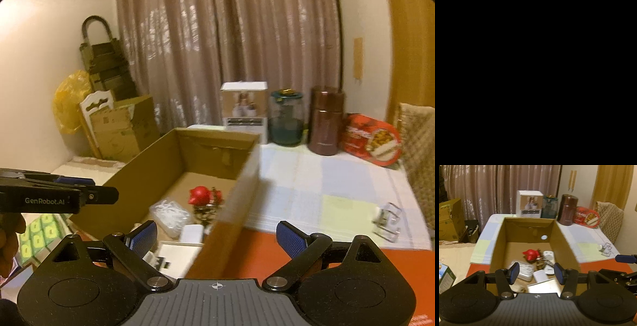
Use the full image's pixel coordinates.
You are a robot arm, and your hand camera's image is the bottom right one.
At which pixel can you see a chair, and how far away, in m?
(610,220), 0.778 m

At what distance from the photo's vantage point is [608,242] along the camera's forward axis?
0.581 meters

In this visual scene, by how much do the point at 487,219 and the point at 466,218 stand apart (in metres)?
0.401

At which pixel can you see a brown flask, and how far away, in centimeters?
[568, 212], 62.0 centimeters

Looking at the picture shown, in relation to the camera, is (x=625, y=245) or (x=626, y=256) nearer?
(x=626, y=256)

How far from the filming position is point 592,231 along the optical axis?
2.189 feet

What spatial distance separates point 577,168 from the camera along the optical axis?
807 millimetres

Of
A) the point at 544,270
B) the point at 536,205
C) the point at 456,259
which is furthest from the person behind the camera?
the point at 456,259

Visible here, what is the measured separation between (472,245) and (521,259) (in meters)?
0.649

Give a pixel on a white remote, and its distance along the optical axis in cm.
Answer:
(548, 257), 41.4 cm

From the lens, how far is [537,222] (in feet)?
1.401

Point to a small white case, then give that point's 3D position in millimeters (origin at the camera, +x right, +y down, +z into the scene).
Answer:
(541, 275), at (10, 102, 340)

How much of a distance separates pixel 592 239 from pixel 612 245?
0.158 metres

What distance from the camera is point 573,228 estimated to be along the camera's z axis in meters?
0.658

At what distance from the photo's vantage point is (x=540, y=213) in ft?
2.029

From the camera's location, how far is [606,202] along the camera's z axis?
2.362 ft

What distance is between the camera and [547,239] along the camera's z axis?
19.52 inches

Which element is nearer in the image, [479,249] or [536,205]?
[479,249]

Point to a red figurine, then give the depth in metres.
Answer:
(531, 254), 0.383 metres

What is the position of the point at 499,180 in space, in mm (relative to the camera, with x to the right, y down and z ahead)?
(-509, -845, 1115)

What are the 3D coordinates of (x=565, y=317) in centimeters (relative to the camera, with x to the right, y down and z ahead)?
(1.4, 3.8, 4.3)

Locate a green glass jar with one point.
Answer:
(549, 208)

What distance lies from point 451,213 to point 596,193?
1296 mm
